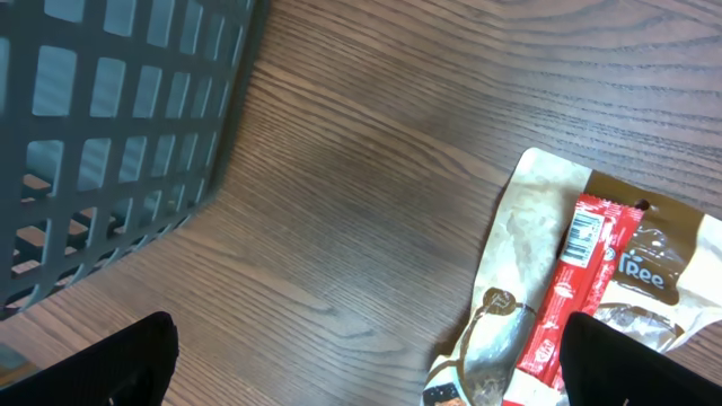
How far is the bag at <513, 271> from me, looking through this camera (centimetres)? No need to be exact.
~26cm
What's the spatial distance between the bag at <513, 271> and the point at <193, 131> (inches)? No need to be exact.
~9in
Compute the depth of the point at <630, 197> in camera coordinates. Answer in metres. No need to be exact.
~0.23m
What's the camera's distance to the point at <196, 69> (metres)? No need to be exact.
~0.21m
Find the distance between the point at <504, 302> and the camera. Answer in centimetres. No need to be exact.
~26cm
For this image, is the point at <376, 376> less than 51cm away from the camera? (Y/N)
Y
